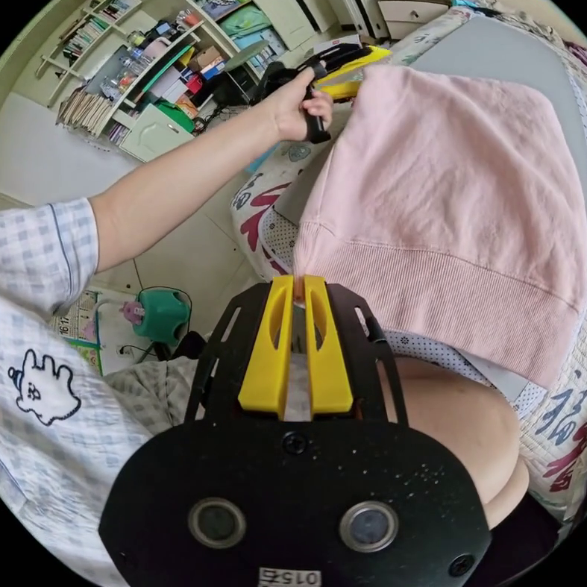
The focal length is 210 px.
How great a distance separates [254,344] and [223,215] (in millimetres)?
1349

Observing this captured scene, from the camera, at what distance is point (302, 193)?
0.927 feet

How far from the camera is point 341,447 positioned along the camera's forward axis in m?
0.045

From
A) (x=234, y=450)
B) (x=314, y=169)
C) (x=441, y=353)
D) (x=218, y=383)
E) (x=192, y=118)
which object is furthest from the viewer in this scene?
(x=192, y=118)

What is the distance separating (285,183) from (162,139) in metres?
1.689

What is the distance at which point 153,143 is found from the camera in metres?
1.167

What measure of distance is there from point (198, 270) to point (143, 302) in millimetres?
399

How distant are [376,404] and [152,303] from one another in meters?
1.240

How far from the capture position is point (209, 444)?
4.5 cm

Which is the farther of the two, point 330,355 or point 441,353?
point 441,353

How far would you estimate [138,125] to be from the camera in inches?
38.97

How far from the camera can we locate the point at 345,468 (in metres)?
0.040

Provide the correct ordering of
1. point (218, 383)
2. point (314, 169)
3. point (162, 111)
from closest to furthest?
point (218, 383)
point (314, 169)
point (162, 111)

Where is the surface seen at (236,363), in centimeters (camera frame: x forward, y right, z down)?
(7.2, -2.0, 2.5)

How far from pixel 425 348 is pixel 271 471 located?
220 millimetres

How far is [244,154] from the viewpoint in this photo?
0.210 metres

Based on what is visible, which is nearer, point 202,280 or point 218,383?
point 218,383

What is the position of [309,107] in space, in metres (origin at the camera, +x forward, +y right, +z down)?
(0.208, 0.019, -0.239)

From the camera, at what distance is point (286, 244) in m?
0.297

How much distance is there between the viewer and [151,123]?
3.421 ft

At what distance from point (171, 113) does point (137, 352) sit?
1.791 metres

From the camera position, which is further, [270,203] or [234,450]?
[270,203]

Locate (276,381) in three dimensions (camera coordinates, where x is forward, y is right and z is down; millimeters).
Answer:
(67, -6, 29)
